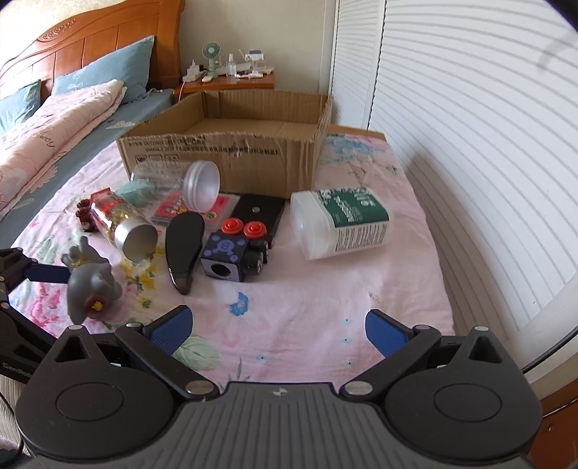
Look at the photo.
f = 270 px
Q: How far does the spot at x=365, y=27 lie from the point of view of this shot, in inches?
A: Close to 27.5in.
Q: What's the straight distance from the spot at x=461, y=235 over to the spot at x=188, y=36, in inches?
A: 62.6in or so.
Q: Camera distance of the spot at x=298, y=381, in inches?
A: Estimated at 6.5in.
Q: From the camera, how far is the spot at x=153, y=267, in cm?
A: 23.4cm, roughly.
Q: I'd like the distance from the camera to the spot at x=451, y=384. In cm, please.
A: Roughly 5.0cm.
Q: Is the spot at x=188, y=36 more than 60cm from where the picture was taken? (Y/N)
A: Y.
